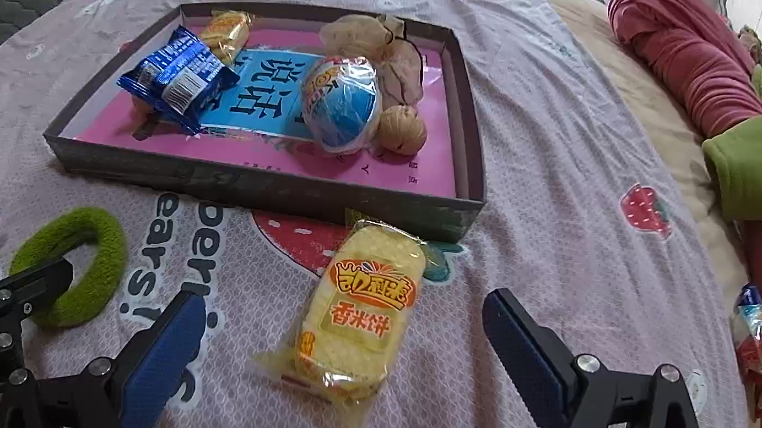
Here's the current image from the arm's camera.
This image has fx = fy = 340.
Left or right: which way does the blue snack bag at (179, 78) travel to reach the blue wrapped ball at (344, 103) in this shot?
=> right
What depth direction, closer to the camera or farther from it, takes the yellow snack packet at (361, 317) to the walnut at (405, 130)?
=> farther
Camera directions only: what left/right, up/down and forward/back move takes the beige scrunchie at (377, 42) to the blue wrapped ball at (344, 103)? In centimetres, please. Positive means right and up and forward.
=> [-2.5, -6.5, -5.8]
Moving the beige scrunchie at (377, 42) horizontally to reach the tray at (261, 180): right or left?
=> left
Going by the photo, to move the blue snack bag at (179, 78) to where the yellow snack packet at (361, 317) is, would you go right or left?
=> right
With respect to the image's vertical axis, is the blue wrapped ball at (344, 103) displaced down or up from the tray at (261, 180)?
=> up
Tell me whether the walnut at (405, 130) is left or right of the blue snack bag at (179, 78) in the image.
=> right
